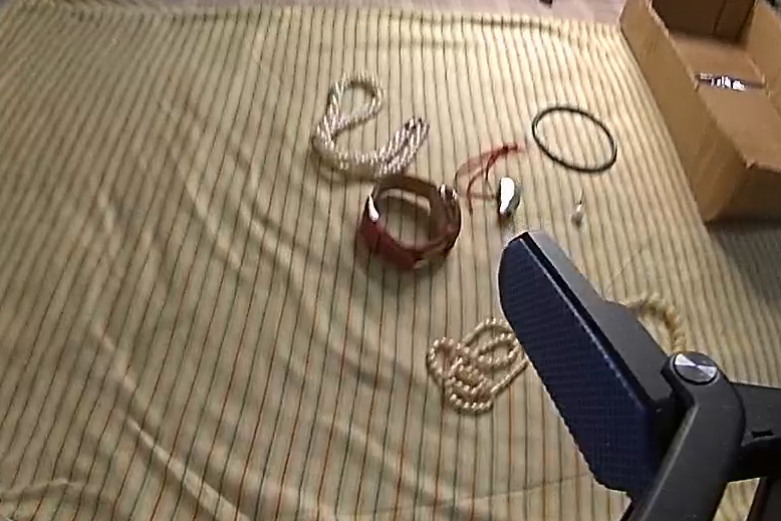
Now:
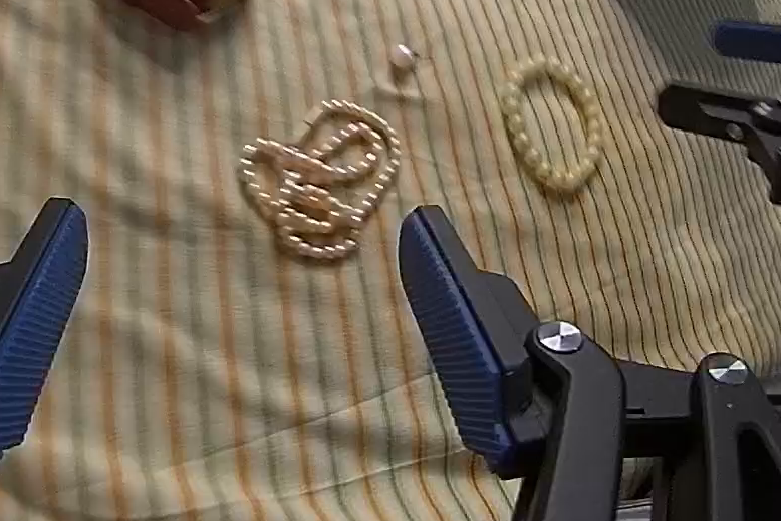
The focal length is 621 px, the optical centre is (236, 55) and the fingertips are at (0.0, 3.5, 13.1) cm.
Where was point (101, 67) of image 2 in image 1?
[352, 288]
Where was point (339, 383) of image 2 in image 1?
[465, 485]
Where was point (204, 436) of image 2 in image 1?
[375, 501]
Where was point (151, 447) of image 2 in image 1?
[342, 502]
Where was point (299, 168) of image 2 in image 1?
[464, 357]
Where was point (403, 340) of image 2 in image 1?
[510, 466]
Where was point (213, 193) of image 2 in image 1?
[409, 366]
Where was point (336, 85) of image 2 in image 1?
[497, 310]
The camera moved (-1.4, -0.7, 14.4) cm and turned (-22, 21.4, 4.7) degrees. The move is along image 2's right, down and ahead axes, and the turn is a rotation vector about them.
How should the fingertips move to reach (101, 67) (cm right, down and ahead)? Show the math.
In image 1: (352, 288)
Lens distortion: too large to triangulate
Depth by eye: about 21.0 cm
Right of the camera = (x - centre x) * depth / focal length = (101 - 236) * 21.0 / 621 = -4.6 cm
Down from the camera = (y - centre y) * depth / focal length = (67 - 55) * 21.0 / 621 = 0.4 cm
From the fingertips = (right, down, depth) - fingertips = (-4.6, 0.4, 21.0) - (0.0, 3.5, 13.1) = (-4.6, -3.1, 7.9) cm
Would closing now pinch that exact spot? no
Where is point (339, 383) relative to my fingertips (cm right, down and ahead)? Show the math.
In image 1: (465, 485)
Lens distortion: too large to triangulate
Depth by eye: about 17.2 cm
Right of the camera: about 3.2 cm
Down from the camera: about 10.2 cm
From the fingertips = (right, down, depth) - fingertips = (3.2, 10.2, 17.2) - (0.0, 3.5, 13.1) = (3.2, 6.7, 4.1) cm
Would closing now pinch that exact spot? no
